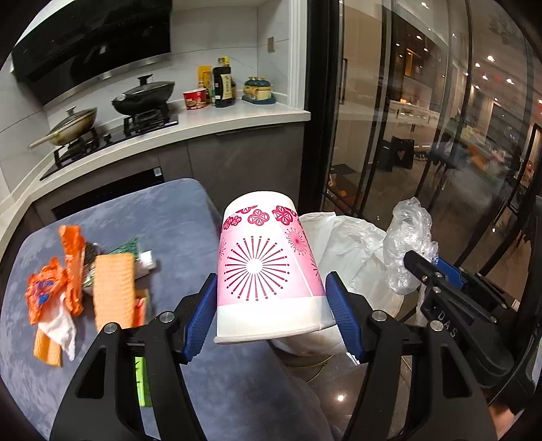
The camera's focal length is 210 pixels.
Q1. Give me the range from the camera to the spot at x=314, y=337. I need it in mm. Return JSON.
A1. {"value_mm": 231}

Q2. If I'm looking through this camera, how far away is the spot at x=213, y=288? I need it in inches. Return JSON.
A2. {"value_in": 4}

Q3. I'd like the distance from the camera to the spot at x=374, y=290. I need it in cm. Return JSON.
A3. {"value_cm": 34}

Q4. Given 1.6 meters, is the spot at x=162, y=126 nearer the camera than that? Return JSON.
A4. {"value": true}

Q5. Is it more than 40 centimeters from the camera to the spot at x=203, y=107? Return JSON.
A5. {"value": true}

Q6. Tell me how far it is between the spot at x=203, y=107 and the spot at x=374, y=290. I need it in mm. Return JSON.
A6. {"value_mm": 1099}

